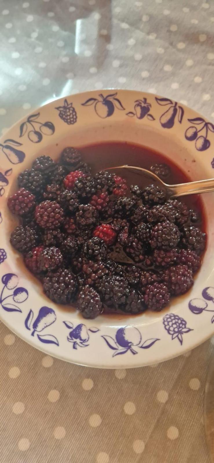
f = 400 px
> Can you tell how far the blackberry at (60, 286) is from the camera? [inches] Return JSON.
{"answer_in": 10.2}
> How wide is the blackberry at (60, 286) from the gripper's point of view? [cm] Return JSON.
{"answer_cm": 2.1}
